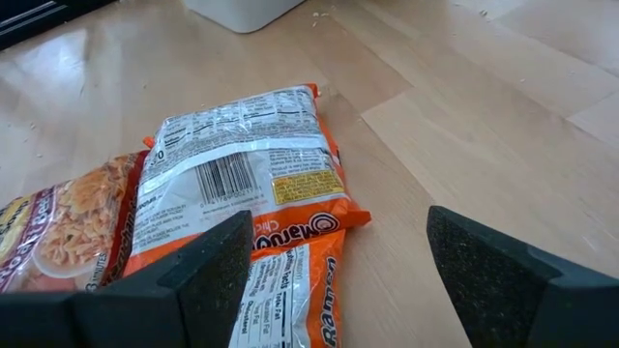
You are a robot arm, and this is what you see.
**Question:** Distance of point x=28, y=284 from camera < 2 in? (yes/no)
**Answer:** No.

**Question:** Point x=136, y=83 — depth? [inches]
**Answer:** 13.8 in.

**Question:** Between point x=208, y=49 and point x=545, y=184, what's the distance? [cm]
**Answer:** 34.5 cm.

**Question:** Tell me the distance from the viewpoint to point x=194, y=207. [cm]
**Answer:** 15.6 cm.

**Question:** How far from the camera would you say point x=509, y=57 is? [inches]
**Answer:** 9.4 in.

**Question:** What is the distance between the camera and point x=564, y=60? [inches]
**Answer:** 8.8 in.

